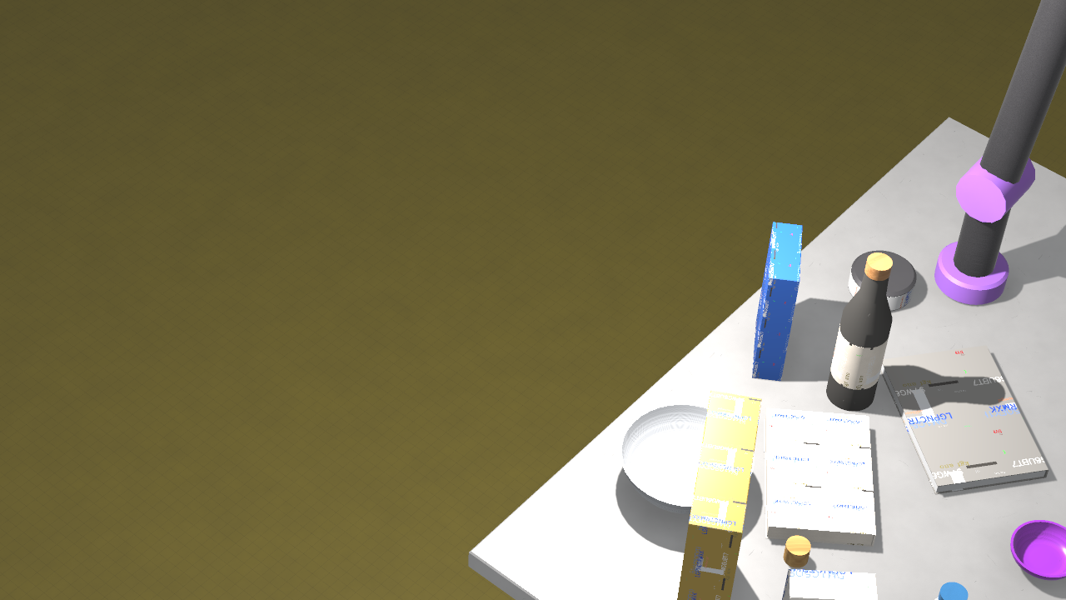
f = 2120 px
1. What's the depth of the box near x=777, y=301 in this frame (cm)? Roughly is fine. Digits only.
255
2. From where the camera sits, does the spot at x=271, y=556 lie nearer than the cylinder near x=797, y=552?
No
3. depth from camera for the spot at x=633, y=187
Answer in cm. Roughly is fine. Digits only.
405
